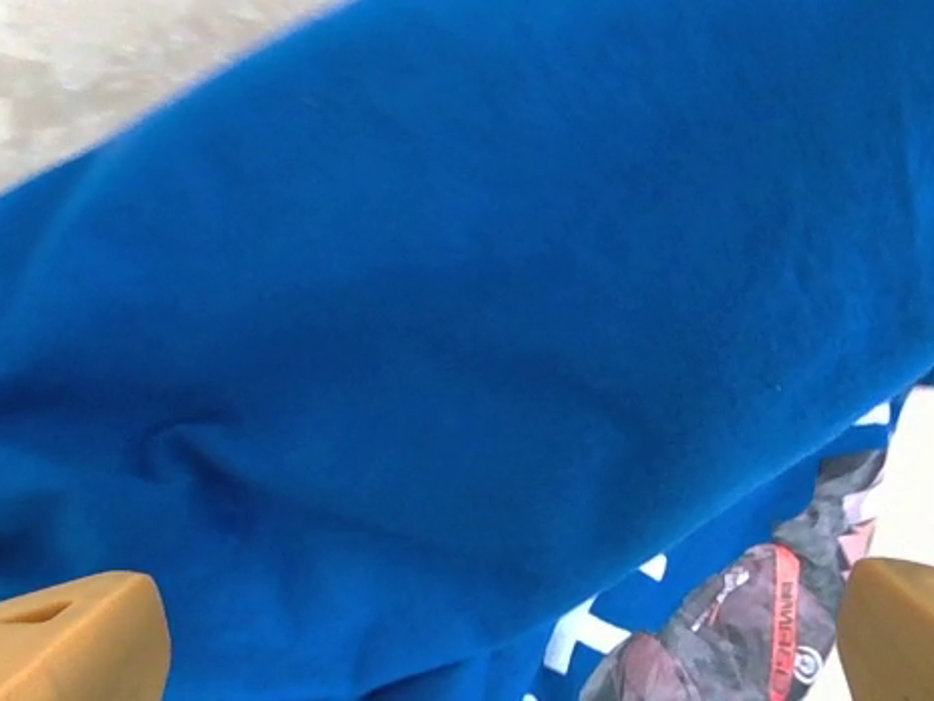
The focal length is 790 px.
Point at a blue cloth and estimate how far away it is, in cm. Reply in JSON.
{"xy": [500, 278], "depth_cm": 14.3}
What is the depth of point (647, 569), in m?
0.215
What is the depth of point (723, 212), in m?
0.126
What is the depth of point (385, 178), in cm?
14.3
